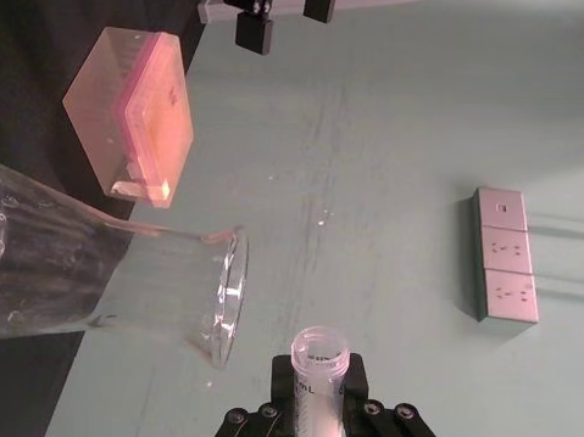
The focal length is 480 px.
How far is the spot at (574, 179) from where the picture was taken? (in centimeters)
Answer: 97.5
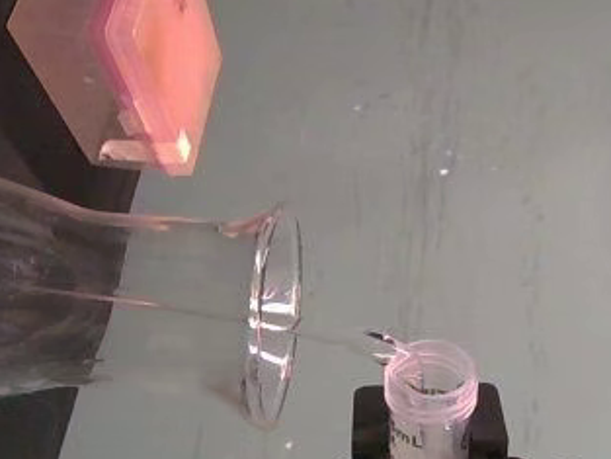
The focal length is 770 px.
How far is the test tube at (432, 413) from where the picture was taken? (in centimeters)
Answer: 15.2
